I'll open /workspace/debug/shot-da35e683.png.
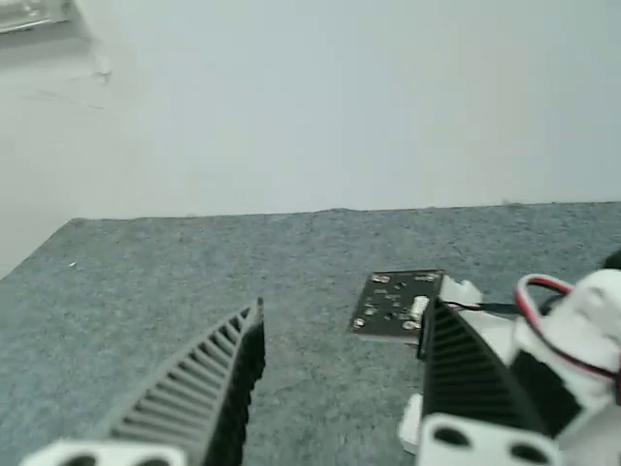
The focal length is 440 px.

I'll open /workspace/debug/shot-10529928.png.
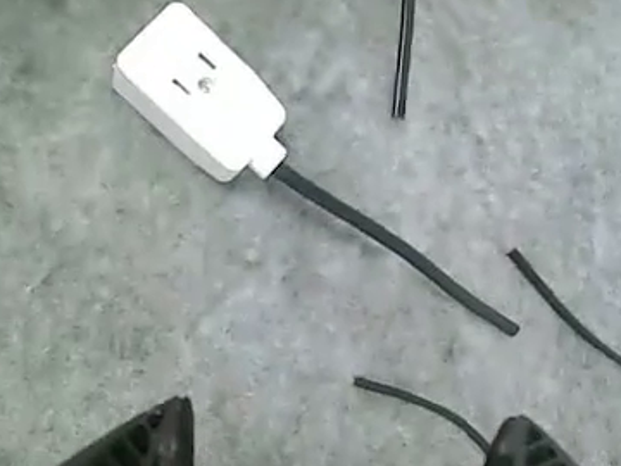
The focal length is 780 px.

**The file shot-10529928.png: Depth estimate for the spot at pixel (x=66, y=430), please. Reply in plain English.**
Depth: 0.225 meters.

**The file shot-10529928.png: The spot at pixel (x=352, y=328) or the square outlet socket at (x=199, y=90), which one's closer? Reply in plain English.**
Should be the square outlet socket at (x=199, y=90).

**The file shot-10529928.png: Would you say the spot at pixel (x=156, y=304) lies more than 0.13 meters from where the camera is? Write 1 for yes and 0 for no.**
1

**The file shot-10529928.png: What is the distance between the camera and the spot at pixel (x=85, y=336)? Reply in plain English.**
The depth is 0.232 meters.

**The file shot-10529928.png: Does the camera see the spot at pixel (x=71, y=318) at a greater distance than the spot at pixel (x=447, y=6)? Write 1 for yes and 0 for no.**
0

